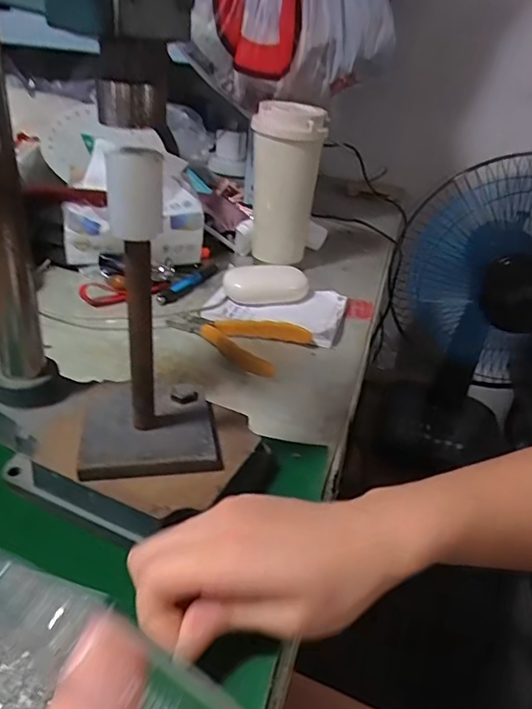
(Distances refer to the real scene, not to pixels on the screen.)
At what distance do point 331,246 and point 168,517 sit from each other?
1.827 feet

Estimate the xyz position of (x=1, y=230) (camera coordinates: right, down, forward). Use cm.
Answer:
(-15.5, -7.3, 31.3)

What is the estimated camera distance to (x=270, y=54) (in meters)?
0.646

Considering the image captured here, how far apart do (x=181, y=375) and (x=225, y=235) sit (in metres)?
0.317

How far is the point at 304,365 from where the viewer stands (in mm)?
504

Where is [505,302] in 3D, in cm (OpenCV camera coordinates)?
(31.1, -6.8, 69.0)

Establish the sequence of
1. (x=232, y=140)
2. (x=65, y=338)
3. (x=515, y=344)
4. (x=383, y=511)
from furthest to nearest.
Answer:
(x=232, y=140) → (x=515, y=344) → (x=65, y=338) → (x=383, y=511)

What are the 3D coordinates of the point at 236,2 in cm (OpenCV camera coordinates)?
(-3.4, -40.9, 61.8)

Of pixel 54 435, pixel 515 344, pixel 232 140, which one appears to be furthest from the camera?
pixel 232 140

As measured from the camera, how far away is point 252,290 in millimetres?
582

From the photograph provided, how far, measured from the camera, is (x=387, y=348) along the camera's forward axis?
1.249 metres

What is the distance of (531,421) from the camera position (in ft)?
2.928

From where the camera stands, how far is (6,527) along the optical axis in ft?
1.070

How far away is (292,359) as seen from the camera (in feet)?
1.681

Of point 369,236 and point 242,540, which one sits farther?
point 369,236

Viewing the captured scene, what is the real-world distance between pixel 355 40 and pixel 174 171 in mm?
283

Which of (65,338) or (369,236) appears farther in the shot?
(369,236)

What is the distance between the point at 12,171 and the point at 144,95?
0.111 meters

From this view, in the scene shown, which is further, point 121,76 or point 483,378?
point 483,378

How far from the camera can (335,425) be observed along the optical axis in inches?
16.80

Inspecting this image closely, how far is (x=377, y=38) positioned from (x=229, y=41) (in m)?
0.188

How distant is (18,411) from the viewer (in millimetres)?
361
